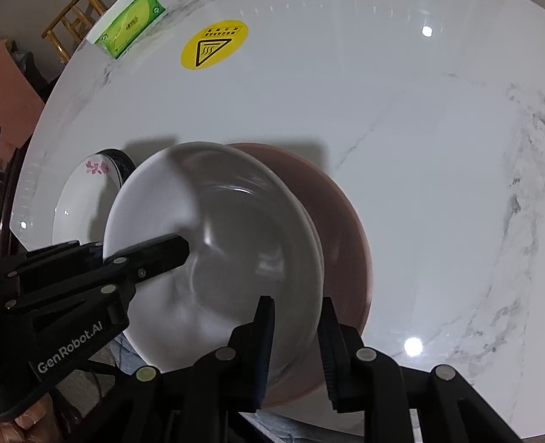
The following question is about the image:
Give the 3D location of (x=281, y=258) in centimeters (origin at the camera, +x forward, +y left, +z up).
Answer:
(14.2, -0.5, -2.0)

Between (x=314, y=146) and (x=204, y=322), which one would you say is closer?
(x=204, y=322)

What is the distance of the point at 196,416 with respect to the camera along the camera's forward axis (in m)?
0.050

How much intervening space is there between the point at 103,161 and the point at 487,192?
388 millimetres

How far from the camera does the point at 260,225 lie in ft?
0.474

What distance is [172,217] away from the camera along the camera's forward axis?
0.142 metres

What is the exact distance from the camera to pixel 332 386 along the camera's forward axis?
66 mm

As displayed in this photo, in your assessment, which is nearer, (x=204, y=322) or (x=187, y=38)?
(x=204, y=322)

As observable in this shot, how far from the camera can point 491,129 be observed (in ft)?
0.563

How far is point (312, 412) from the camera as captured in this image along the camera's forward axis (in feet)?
0.594

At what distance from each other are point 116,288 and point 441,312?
214 mm

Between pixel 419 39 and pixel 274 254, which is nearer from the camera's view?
pixel 274 254

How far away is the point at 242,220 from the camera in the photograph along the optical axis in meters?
0.147

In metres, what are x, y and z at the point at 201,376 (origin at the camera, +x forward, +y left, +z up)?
(0.065, 0.022, -0.045)

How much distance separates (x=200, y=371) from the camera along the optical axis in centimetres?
6.8

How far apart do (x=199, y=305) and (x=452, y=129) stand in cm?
25.1

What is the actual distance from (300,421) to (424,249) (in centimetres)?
19.6

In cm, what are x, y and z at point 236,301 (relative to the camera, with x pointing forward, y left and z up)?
(16.0, 2.3, -5.0)

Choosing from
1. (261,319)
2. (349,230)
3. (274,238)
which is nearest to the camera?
(261,319)

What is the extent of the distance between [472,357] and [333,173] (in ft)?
0.657

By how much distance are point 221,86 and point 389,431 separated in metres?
0.307

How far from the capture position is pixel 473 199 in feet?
0.560

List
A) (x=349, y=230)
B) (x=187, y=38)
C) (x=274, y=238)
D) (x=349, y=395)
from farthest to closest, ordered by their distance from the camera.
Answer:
(x=187, y=38) → (x=274, y=238) → (x=349, y=230) → (x=349, y=395)
